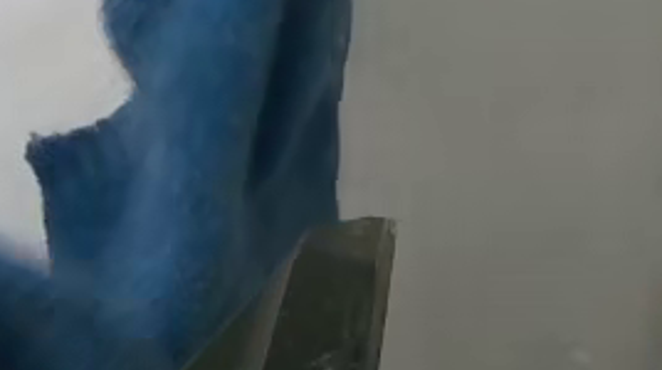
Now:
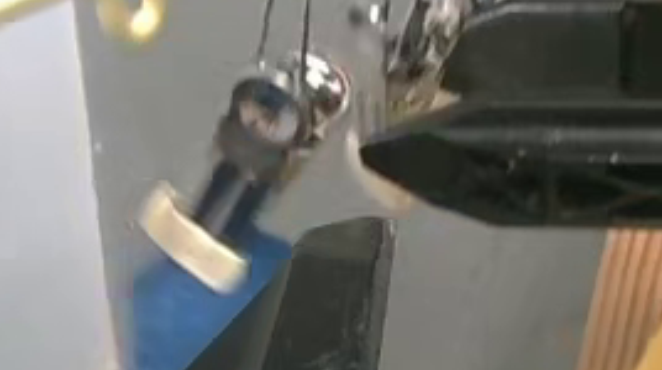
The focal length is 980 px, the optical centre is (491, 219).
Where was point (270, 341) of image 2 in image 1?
on the gripper
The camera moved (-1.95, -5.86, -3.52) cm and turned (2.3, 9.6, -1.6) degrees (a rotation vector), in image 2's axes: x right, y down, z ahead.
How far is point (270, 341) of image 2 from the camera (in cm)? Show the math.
In image 1: it moves with the camera, so can't triangulate
Estimated depth ≈ 7.4 cm
